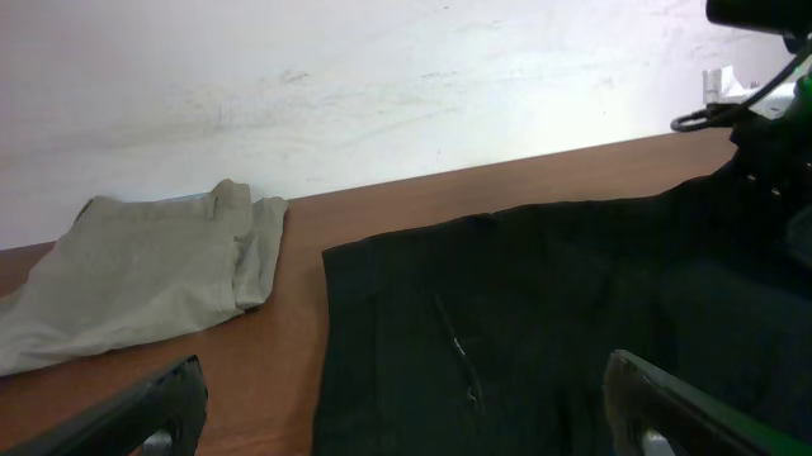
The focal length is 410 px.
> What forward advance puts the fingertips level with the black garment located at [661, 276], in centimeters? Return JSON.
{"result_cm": 23.2}
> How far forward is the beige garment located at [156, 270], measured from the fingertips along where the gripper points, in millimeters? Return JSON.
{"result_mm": 292}
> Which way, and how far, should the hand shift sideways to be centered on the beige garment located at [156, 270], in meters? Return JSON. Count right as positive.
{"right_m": -0.261}
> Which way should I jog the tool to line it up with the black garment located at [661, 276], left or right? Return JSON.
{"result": "right"}
